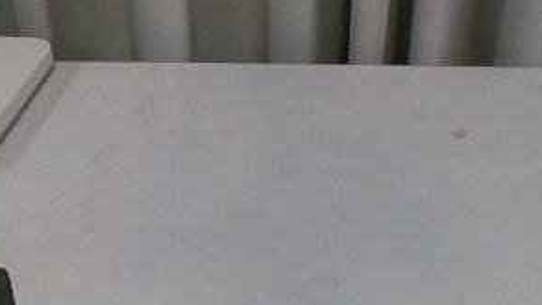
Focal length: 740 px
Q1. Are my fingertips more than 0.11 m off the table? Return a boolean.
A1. True

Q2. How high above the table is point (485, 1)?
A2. Approximately 0.035 m

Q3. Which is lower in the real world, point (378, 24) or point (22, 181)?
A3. Point (22, 181)

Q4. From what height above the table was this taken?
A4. Approximately 0.248 m

